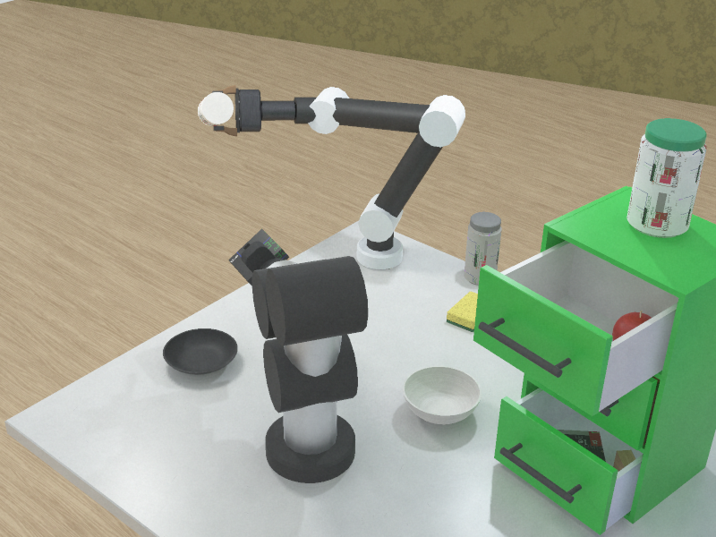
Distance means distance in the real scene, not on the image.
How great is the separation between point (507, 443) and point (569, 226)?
0.36 m

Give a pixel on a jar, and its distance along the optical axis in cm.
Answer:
(481, 244), 194.2 cm

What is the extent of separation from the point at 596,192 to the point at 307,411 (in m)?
2.85

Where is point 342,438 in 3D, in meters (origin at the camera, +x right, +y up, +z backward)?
(-0.024, -0.265, -1.555)

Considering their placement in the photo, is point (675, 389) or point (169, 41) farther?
point (169, 41)

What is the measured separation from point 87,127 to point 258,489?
3.35 meters

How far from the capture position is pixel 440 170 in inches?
166.19

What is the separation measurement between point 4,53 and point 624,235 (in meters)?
4.68

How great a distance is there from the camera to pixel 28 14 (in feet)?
19.25

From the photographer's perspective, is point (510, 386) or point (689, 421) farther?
point (510, 386)

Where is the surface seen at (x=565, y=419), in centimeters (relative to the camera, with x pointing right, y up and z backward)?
(34.1, -24.8, -163.9)

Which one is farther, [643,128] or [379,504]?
[643,128]

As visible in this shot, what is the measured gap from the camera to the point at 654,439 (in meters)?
1.38

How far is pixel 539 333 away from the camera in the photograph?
126.9 centimetres

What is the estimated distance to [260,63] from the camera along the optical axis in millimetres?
5262

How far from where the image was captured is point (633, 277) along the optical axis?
4.488 feet

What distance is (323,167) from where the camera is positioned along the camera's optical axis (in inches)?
166.25

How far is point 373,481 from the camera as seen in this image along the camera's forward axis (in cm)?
152.4
